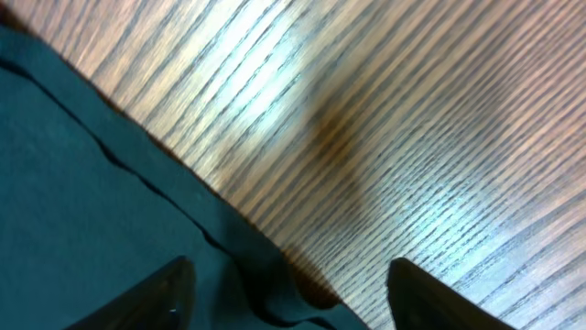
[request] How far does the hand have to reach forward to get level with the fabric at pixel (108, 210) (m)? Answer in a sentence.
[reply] Depth-wise, along the approach, the fabric at pixel (108, 210) lies in front of the fingers by 0.037 meters.
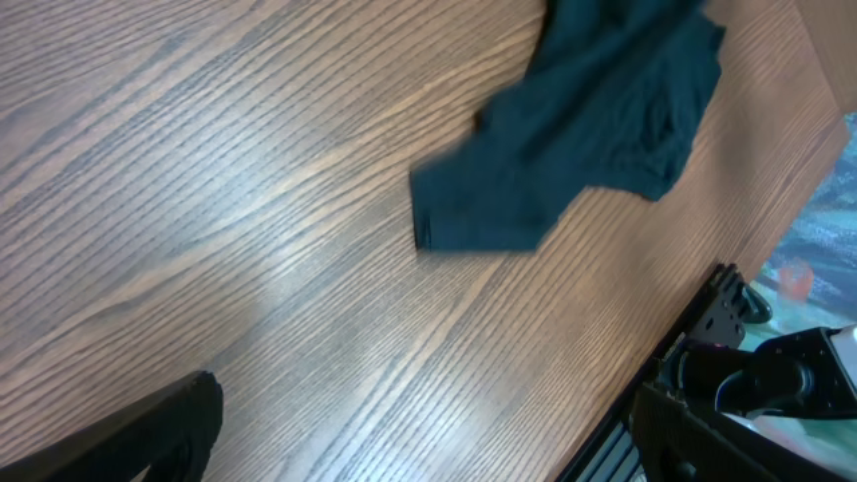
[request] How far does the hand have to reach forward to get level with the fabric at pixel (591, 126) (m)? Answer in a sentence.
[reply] Depth-wise, along the approach, the fabric at pixel (591, 126) lies in front of the fingers by 0.387 meters.
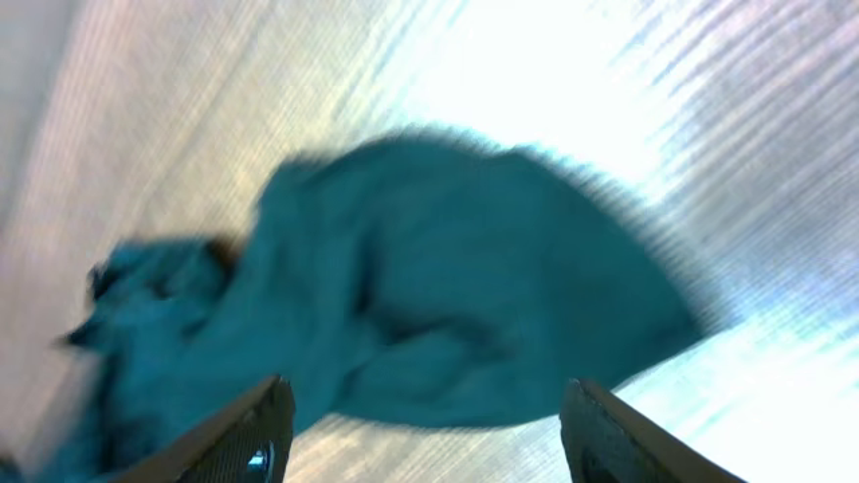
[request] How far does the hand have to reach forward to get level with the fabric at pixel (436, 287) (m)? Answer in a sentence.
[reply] Depth-wise, along the approach, the fabric at pixel (436, 287) lies in front of the fingers by 0.173 meters.
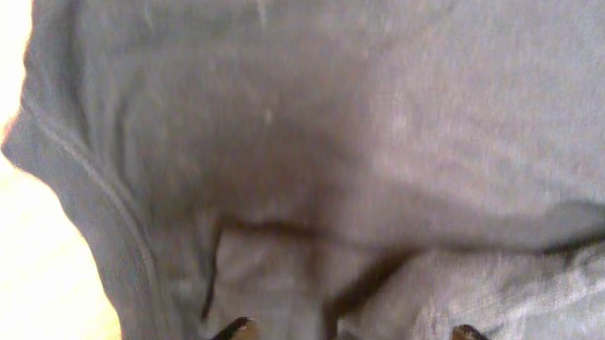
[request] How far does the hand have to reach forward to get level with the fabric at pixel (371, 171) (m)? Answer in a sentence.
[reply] Depth-wise, along the approach, the fabric at pixel (371, 171) lies in front of the fingers by 0.067 meters.
